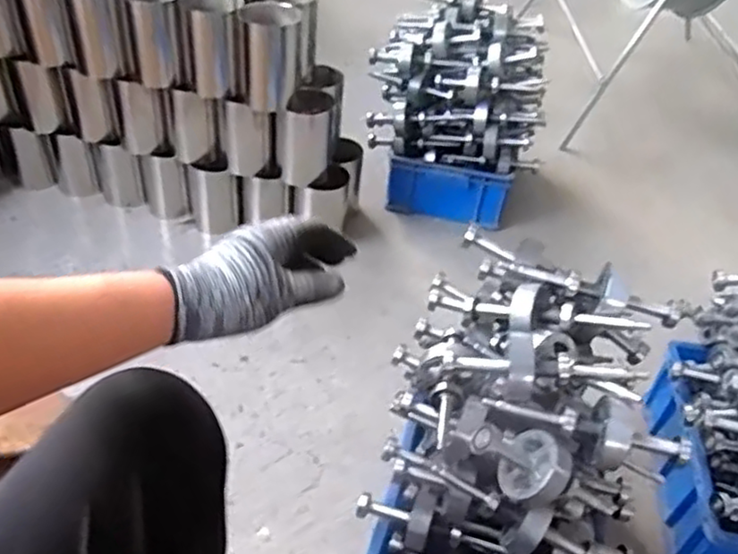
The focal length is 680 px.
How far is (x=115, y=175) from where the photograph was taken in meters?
1.58

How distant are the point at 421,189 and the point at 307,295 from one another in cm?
117.6

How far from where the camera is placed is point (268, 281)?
49.9 cm

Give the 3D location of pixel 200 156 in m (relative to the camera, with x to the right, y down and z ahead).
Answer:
(-0.368, -0.257, 1.499)

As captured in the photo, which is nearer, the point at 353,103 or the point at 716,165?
the point at 716,165

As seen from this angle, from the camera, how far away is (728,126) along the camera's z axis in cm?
215.3

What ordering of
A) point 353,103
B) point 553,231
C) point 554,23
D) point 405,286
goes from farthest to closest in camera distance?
point 554,23, point 353,103, point 553,231, point 405,286

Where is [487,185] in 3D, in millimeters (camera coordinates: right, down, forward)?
(268, -205, 1628)

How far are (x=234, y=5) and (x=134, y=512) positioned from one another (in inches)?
43.58

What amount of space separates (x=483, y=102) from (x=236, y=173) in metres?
0.56

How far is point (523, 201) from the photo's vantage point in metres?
1.74

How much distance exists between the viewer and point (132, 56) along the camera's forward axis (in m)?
1.39

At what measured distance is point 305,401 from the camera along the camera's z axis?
3.971 ft

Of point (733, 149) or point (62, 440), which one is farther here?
point (733, 149)

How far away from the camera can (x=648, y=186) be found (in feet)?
6.31

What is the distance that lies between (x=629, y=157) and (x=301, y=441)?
55.32 inches

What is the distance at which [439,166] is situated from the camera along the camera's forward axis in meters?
1.63

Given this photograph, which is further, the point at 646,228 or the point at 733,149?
the point at 733,149

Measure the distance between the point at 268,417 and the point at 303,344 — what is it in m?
0.20

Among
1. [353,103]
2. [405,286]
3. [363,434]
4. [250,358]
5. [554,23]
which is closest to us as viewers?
[363,434]

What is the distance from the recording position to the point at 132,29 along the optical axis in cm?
134.4

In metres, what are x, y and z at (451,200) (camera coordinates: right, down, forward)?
(0.190, -0.176, 1.659)

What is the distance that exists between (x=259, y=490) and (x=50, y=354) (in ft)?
2.32
